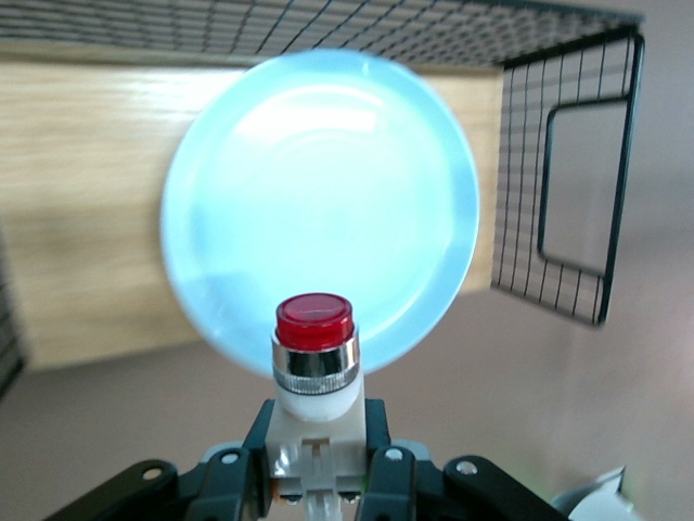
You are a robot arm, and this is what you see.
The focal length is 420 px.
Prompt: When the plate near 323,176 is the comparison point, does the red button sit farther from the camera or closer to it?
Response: Closer

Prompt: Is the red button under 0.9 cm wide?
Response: No

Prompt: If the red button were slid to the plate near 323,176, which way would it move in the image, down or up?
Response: Up

